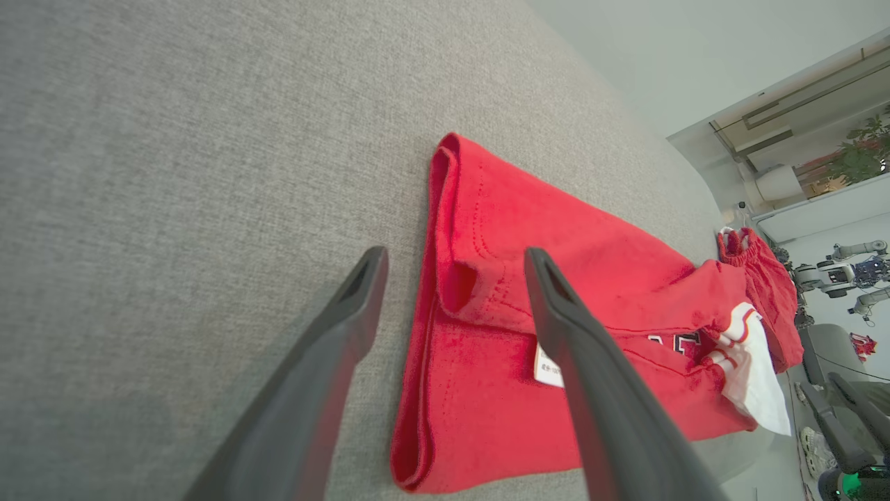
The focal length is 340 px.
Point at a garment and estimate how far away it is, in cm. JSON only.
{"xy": [746, 252], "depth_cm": 42.4}
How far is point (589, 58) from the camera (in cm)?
70.0
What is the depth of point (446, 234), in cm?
14.0
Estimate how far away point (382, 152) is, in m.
0.145
